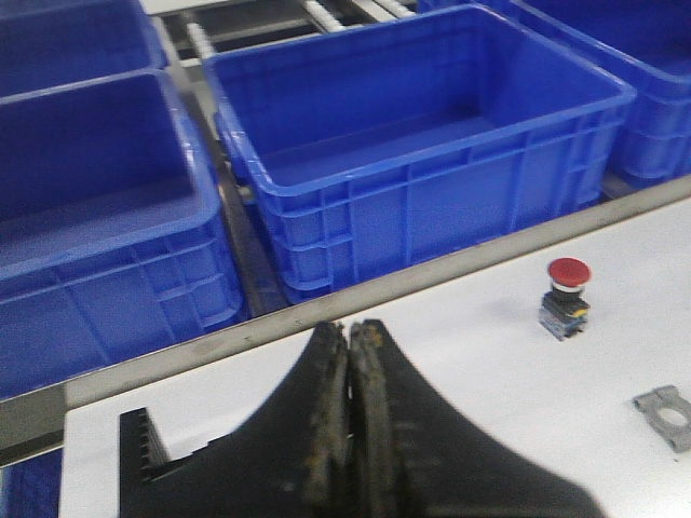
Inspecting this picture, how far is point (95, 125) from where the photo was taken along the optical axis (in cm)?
69.5

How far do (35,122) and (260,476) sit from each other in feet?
2.413

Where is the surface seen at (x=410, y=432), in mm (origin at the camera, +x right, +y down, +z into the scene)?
(9, 27, 73)

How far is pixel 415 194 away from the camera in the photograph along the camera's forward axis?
546mm

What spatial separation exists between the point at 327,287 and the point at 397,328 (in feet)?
0.291

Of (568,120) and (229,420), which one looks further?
(568,120)

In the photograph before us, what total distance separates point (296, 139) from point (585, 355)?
0.497 metres

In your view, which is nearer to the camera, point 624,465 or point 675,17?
point 624,465

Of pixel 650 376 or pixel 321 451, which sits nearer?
pixel 321 451

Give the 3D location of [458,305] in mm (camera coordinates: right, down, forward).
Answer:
(126, 80, 595)

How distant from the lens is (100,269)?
17.90 inches

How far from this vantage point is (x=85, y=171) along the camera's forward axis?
723 mm

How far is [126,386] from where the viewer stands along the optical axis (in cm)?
54.2

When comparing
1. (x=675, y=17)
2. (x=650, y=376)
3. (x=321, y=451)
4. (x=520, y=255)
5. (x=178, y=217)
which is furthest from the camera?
(x=675, y=17)

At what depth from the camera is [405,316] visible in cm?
58.9

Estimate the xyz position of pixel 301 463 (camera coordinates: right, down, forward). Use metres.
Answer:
(-0.005, 0.028, 0.064)

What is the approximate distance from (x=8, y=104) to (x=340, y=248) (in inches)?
17.67

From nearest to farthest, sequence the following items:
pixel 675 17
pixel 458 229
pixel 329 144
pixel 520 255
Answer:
pixel 458 229 < pixel 520 255 < pixel 329 144 < pixel 675 17

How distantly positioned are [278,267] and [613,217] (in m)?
0.435

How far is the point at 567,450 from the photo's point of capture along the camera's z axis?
1.440ft

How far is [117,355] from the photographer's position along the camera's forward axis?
530mm

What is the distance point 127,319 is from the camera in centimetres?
50.5

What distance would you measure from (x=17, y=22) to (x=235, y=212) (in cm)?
54.1
